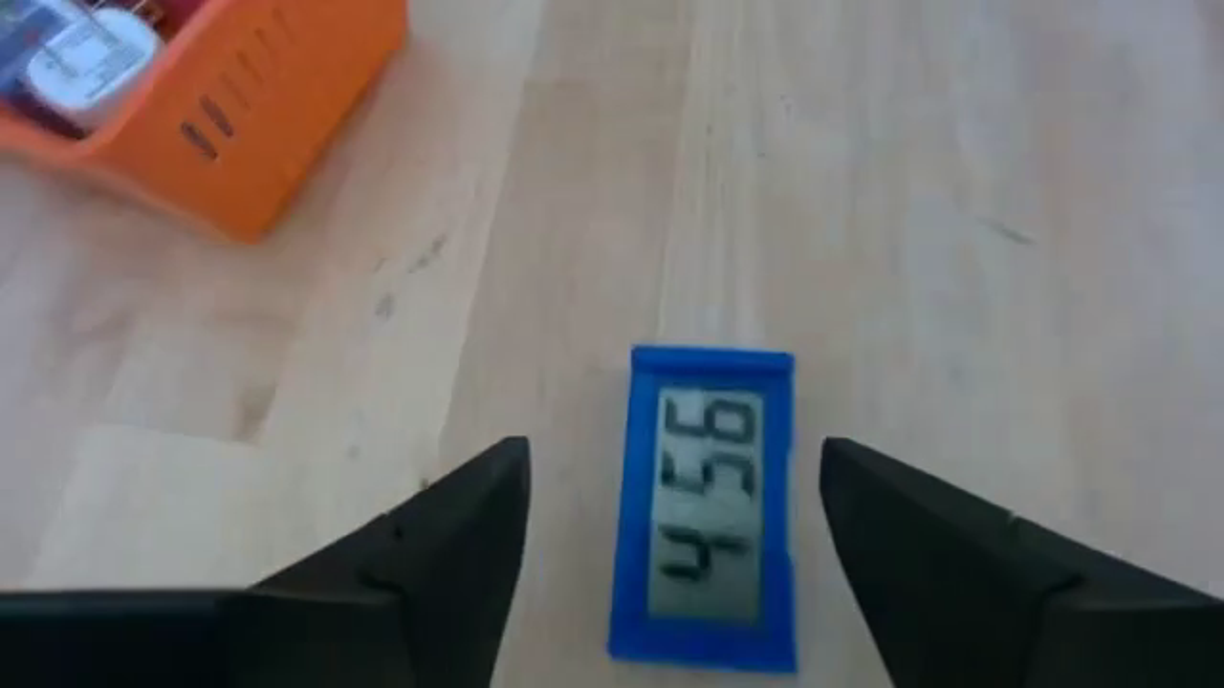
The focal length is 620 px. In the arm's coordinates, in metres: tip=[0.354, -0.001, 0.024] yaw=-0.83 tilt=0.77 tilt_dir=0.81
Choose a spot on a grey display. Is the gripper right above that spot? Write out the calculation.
Grey display: pixel (712, 501)
Where the gripper would land: (674, 460)
Error right in the image: about 0.007 m
Error up in the image: about -0.007 m
Image right, in the arm's axes = (cos(yaw), sin(yaw)) = (cos(-0.83), sin(-0.83)) = (0.675, -0.738)
Image up, in the arm's axes = (-sin(yaw), cos(yaw)) = (0.738, 0.675)
Move = error right * image right + error up * image up = 0.007 * (0.675, -0.738) + (-0.007) * (0.738, 0.675) = (0.000, -0.010) m
New position = tip + move = (0.354, -0.001) + (0.000, -0.010) = (0.354, -0.011) m
Length of the move = sqrt(0.000^2 + (-0.010)^2) = 0.010 m
Lined up (within 0.02 m)? 0.010 < 0.02, so yes
